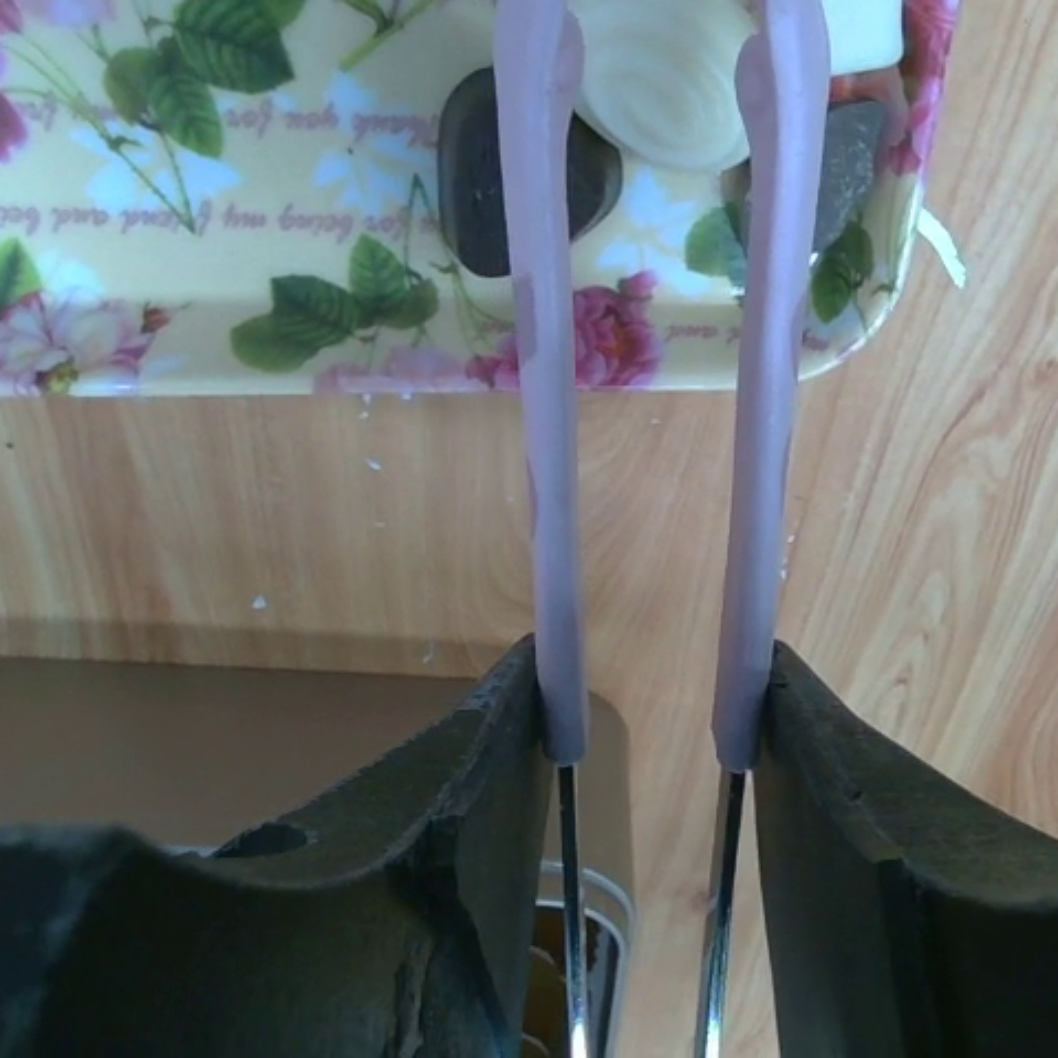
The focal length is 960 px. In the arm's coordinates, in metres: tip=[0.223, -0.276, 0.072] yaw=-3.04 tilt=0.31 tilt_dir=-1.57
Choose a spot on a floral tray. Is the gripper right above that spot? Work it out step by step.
Floral tray: at (65, 197)
Going straight down, the gripper lands at: (646, 459)
Error right in the image ≈ -0.099 m
Error up in the image ≈ 0.055 m
Image right, in the arm's axes = (cos(yaw), sin(yaw)) = (cos(-3.04), sin(-3.04)) = (-0.995, -0.101)
Image up, in the arm's axes = (-sin(yaw), cos(yaw)) = (0.101, -0.995)
Move = error right × image right + error up × image up = -0.099 × (-0.995, -0.101) + 0.055 × (0.101, -0.995) = (0.104, -0.045) m
New position = tip + move = (0.223, -0.276) + (0.104, -0.045) = (0.327, -0.321) m
Length of the move = √(0.104² + (-0.045)²) = 0.113 m
Lined up (within 0.02 m)? 0.113 ≥ 0.02, so no
